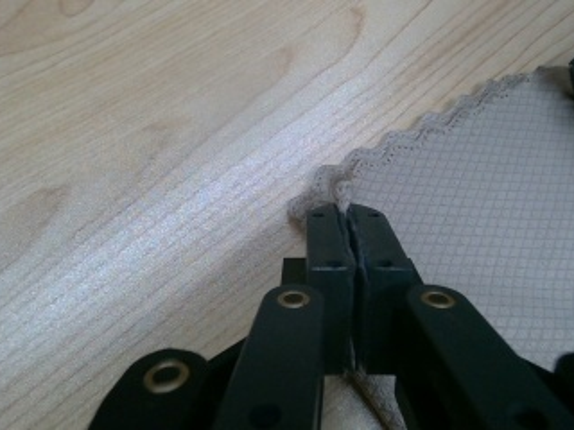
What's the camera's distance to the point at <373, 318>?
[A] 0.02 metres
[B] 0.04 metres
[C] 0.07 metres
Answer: [C]
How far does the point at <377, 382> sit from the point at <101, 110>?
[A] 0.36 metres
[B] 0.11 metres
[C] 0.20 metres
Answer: [B]
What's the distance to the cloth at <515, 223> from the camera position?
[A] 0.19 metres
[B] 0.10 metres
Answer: [B]
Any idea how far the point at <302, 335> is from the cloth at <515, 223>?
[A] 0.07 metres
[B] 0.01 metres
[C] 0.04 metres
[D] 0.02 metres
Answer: [A]
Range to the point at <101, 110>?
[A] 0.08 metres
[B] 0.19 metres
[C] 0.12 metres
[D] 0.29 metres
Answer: [C]
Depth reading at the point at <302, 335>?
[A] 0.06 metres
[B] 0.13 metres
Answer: [A]
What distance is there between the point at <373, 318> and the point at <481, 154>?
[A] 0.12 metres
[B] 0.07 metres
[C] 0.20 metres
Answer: [B]
